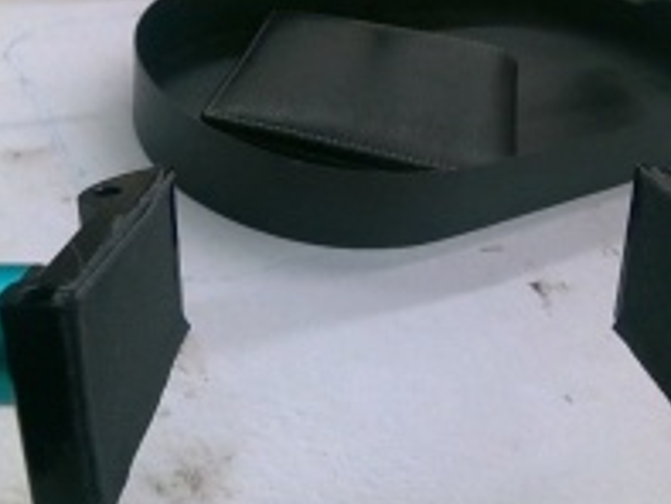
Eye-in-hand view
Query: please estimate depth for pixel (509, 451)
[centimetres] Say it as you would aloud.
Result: nineteen centimetres
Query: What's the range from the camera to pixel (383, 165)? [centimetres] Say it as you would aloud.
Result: twenty-six centimetres
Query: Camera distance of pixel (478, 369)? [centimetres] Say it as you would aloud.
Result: twenty-one centimetres
